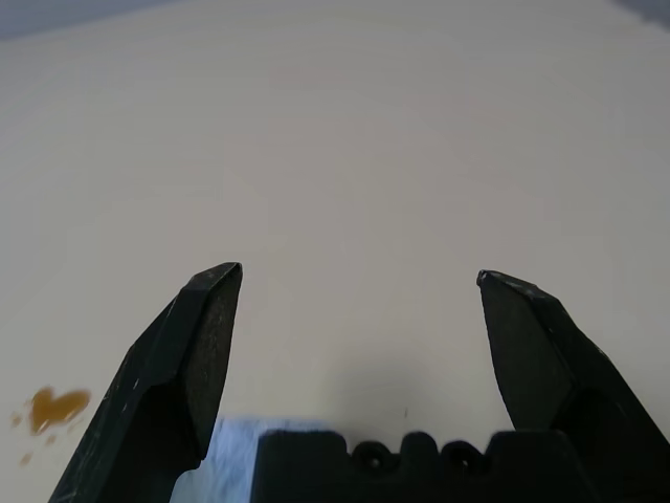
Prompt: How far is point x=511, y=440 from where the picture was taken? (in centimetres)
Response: 6.2 centimetres

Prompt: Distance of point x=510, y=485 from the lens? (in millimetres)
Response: 56 millimetres

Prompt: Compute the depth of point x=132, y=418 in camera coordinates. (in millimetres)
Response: 67 millimetres

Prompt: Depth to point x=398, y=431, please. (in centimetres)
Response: 17.9 centimetres

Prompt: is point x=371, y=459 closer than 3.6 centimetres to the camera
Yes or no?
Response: no

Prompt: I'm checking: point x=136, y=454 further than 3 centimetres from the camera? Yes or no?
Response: yes

